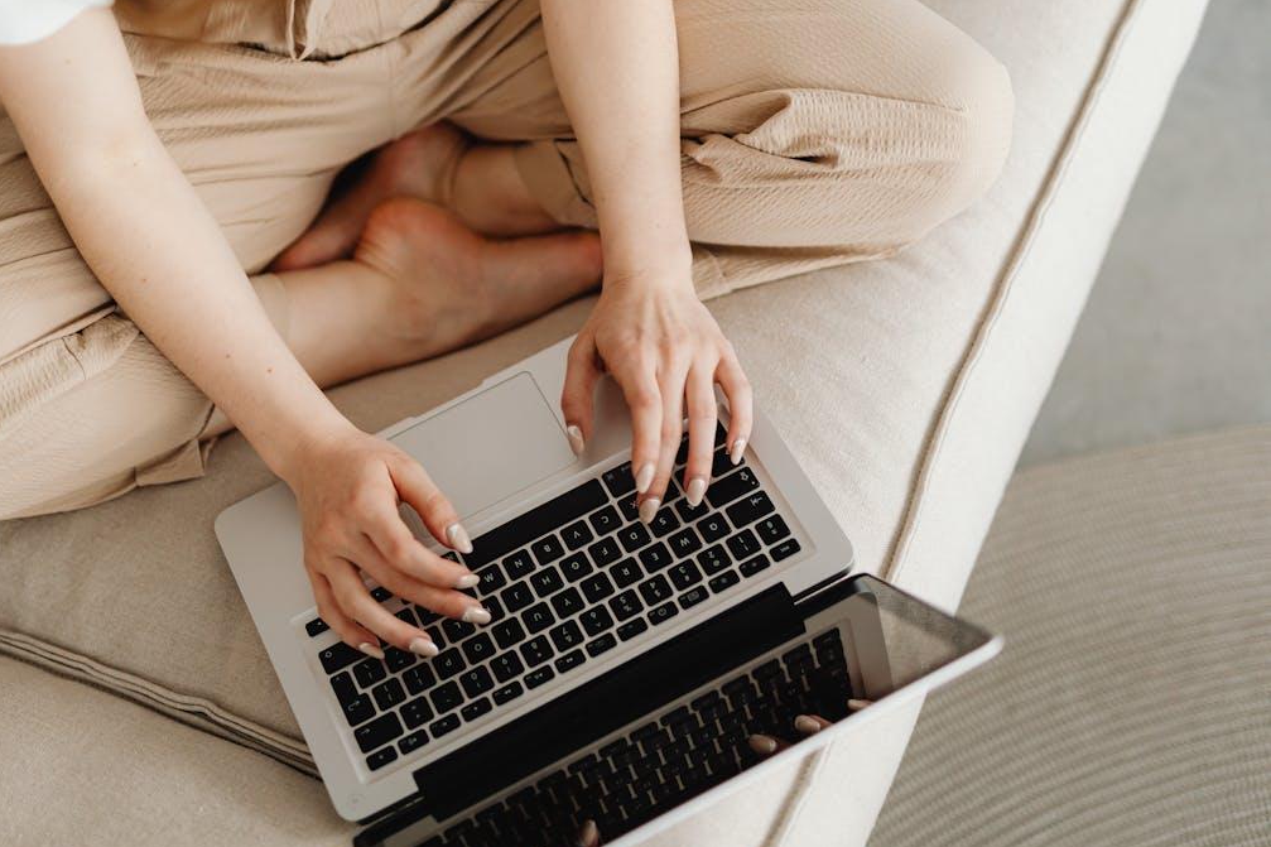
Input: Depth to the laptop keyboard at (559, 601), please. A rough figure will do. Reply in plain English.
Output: Somewhere near 101 centimeters.
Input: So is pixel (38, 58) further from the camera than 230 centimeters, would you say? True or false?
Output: False
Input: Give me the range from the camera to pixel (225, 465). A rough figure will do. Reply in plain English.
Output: Pixel (225, 465) sits about 112 centimeters away.
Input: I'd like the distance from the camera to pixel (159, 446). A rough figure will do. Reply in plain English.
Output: Approximately 110 centimeters.
